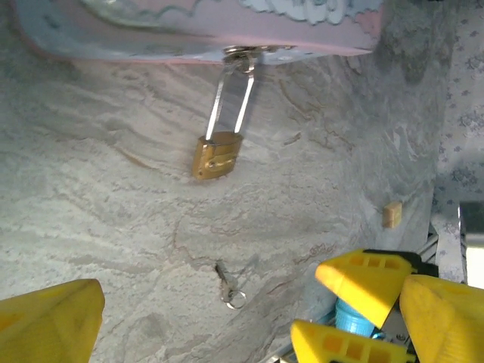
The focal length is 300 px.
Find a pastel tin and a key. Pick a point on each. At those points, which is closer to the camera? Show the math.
Pastel tin: pixel (151, 34), depth ≈ 8.3 cm
Key: pixel (227, 283), depth ≈ 22.2 cm
Depths: 8.3 < 22.2
Closer to the camera: pastel tin
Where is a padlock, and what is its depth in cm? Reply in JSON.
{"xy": [216, 156], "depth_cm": 17.5}
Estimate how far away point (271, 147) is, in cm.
23.5
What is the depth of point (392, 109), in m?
0.372
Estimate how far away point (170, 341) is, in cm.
19.1
